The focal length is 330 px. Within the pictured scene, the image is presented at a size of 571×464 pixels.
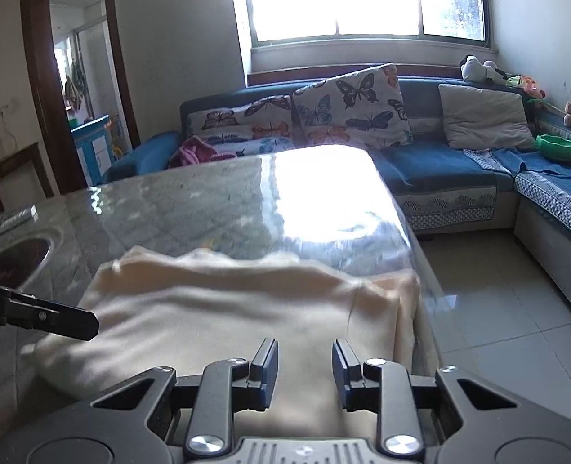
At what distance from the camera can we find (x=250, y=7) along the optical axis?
229.3 centimetres

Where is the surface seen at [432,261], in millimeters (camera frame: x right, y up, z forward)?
(638, -117, 1351)

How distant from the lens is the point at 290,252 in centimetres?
32.0

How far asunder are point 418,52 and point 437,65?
216 mm

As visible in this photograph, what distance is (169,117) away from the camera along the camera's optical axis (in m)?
2.004

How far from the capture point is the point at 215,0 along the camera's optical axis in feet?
5.449

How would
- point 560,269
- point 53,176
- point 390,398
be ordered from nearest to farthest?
point 390,398 < point 560,269 < point 53,176

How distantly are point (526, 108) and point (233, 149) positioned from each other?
185.9 cm

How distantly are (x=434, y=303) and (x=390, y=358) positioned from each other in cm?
7.9

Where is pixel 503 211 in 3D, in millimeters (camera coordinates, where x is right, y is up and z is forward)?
(1025, 123, 1343)

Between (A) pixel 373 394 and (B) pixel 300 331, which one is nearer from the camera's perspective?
(A) pixel 373 394

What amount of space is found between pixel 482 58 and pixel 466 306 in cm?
237.7

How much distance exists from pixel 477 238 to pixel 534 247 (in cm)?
31.2

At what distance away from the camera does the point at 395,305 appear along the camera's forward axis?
0.676 ft

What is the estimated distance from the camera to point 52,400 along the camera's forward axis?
18.4 cm

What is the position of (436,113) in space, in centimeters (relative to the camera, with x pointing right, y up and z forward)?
(90.0, 74.3, 179.5)

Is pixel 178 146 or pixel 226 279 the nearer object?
pixel 226 279

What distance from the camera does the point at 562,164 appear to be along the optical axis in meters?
1.284

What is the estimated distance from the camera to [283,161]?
1.902ft

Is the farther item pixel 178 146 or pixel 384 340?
pixel 178 146

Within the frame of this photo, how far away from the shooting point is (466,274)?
48.55 inches

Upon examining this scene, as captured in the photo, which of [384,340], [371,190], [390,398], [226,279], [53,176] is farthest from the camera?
[53,176]

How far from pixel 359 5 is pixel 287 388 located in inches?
115.09
